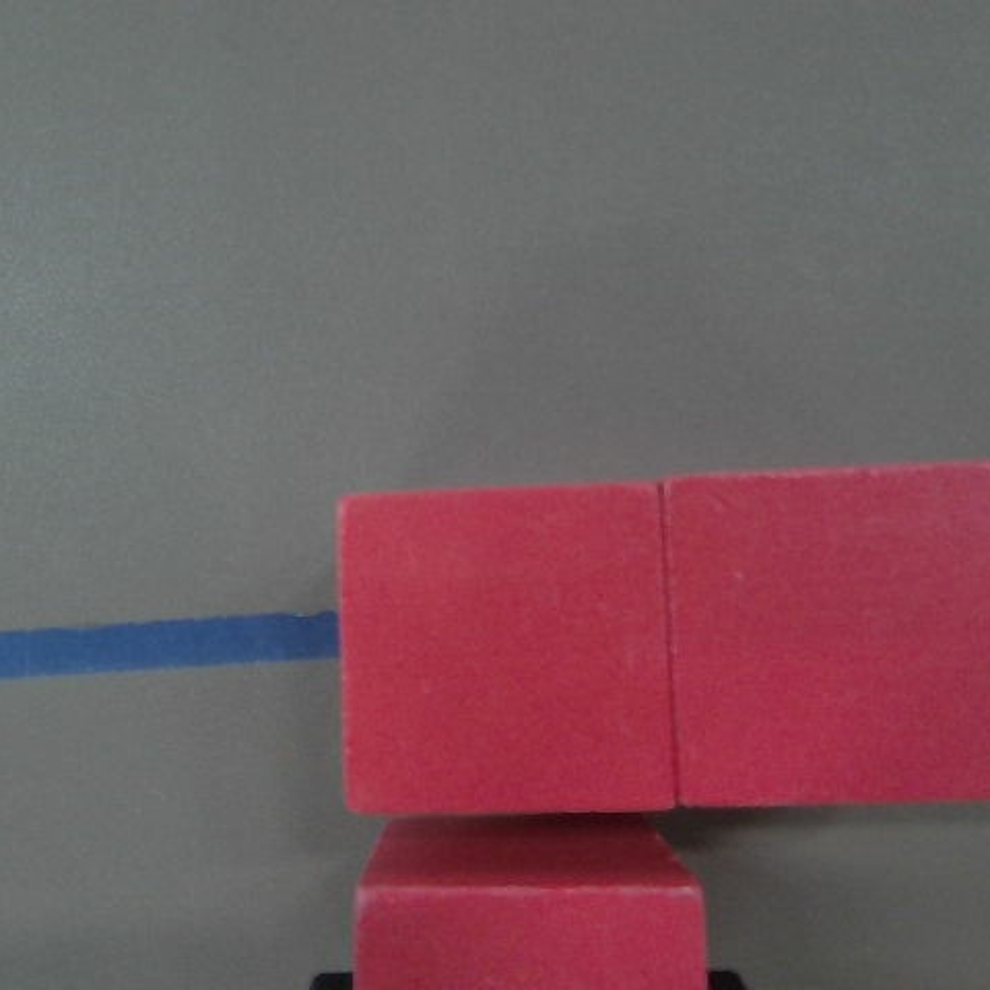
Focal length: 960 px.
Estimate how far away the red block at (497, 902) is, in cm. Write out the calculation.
Real size: about 5.0 cm
Endpoints: (357, 902), (702, 902)
Size in the image = 702 - 357 = 345 px
Depth = focal length * real size / size in the image = 960 * 5.0 / 345 = 13.9 cm
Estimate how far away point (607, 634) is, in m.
0.148
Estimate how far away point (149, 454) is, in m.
0.202
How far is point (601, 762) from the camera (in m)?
0.146
